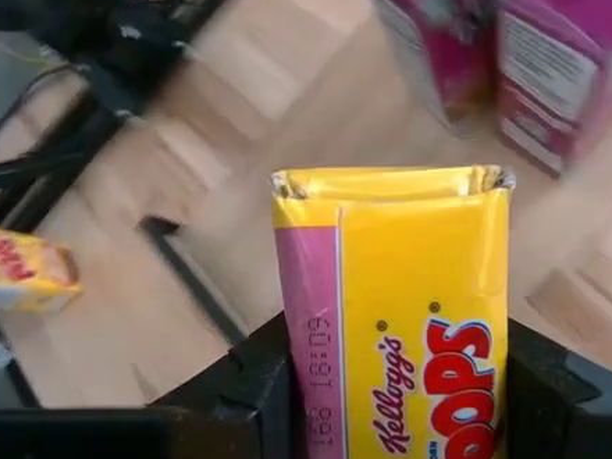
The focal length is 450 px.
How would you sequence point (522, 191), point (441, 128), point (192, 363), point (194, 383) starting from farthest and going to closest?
point (192, 363) → point (441, 128) → point (522, 191) → point (194, 383)

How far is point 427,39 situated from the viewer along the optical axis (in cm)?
17.7

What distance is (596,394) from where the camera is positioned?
5.7cm

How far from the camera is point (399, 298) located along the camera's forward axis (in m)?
0.07

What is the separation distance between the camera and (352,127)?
292 mm

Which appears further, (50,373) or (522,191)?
(50,373)

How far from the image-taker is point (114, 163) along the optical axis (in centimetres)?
58.1

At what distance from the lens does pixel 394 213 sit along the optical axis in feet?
0.22

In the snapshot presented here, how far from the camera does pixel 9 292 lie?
489mm

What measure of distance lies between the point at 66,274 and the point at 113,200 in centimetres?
10.1

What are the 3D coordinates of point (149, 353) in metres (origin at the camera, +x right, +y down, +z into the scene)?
(-0.167, 0.134, 0.500)

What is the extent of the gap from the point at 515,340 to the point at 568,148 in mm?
148

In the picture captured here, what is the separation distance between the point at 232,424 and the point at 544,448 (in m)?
0.04

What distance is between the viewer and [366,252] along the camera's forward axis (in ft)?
0.22

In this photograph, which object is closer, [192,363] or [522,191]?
[522,191]

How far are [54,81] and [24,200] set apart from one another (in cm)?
17.4

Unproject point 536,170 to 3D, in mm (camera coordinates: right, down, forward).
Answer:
(128, -33, 240)

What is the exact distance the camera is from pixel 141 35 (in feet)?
1.75

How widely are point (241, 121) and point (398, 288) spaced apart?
0.47m

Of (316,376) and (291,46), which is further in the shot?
(291,46)

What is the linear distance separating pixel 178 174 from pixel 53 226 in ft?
0.64

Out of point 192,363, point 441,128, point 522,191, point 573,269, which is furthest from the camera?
point 192,363

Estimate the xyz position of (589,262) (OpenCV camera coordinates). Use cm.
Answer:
(23.1, 2.7, 34.7)
